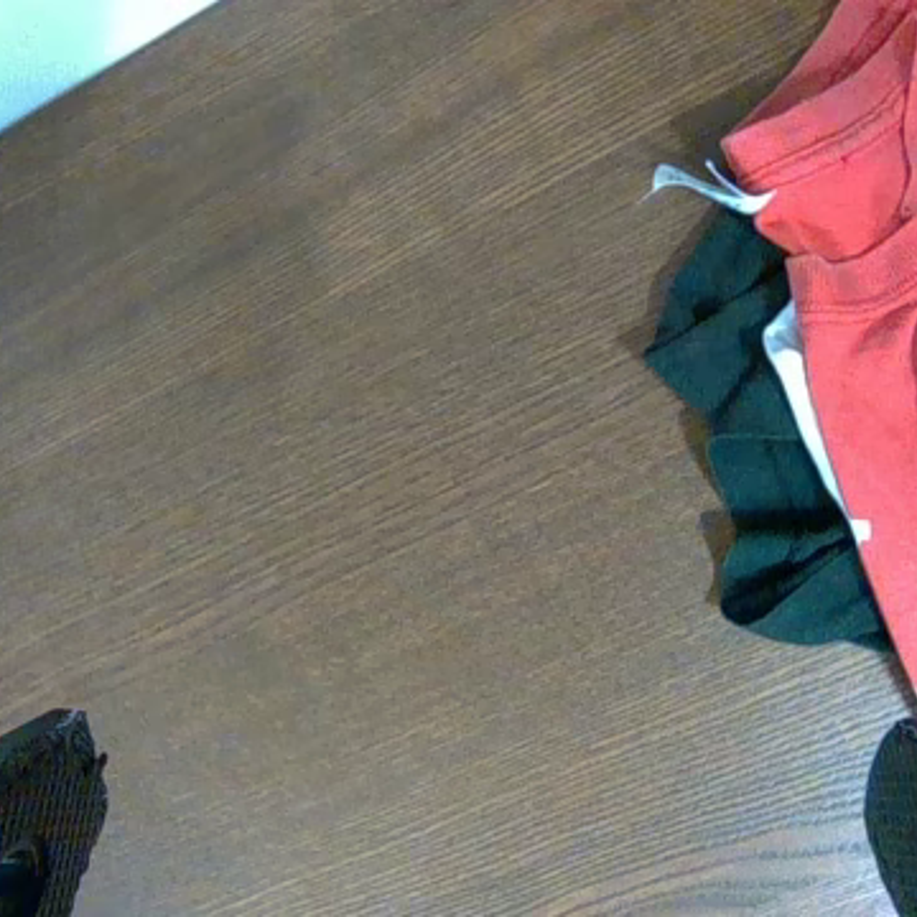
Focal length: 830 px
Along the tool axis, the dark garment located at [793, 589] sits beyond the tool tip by 6.7 inches.
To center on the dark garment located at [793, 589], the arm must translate right.
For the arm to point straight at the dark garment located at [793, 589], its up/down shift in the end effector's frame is 3.6 inches down.
